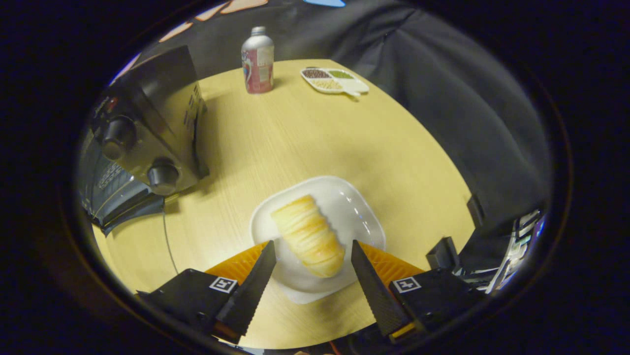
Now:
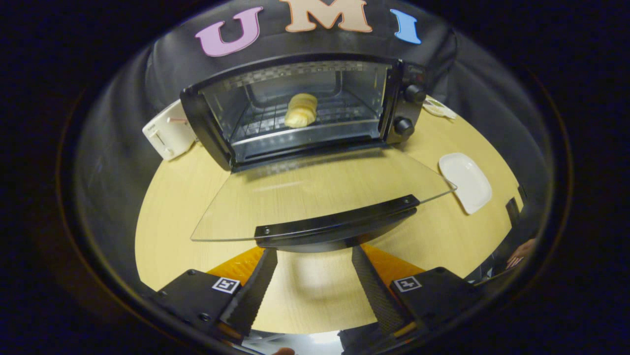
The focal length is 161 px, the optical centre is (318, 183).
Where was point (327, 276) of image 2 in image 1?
out of view
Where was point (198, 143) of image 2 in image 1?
out of view
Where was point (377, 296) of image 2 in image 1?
on the gripper
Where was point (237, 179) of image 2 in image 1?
out of view
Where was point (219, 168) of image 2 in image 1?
out of view
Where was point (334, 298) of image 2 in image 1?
out of view
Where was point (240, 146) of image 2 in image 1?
out of view
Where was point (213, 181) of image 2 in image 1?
out of view
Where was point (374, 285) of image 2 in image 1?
on the gripper
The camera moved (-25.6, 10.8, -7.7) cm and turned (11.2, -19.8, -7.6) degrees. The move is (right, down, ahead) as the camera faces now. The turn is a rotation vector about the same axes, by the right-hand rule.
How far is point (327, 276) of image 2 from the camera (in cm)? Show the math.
In image 1: out of view, so can't triangulate
Depth ≈ 16.4 cm
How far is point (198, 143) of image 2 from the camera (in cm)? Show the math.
In image 1: out of view, so can't triangulate
Depth ≈ 35.0 cm
